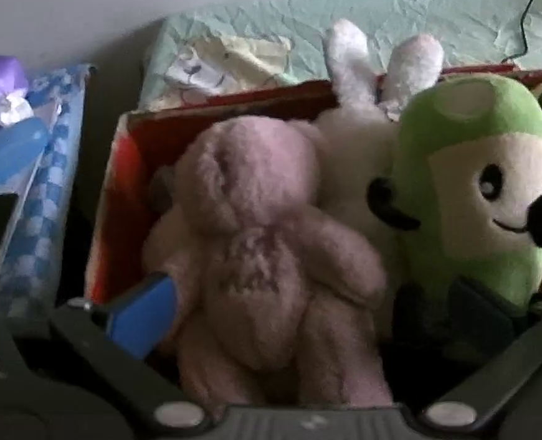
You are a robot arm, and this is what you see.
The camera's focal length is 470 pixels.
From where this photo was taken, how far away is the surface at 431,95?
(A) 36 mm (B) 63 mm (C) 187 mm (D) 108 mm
(C)
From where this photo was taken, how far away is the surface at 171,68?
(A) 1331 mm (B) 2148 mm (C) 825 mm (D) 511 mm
(D)
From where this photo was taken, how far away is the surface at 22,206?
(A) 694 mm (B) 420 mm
(B)
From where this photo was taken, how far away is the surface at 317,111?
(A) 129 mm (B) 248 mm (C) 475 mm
(B)
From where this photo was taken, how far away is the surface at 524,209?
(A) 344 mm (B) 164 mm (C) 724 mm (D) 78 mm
(B)
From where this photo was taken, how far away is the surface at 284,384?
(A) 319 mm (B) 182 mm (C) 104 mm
(B)
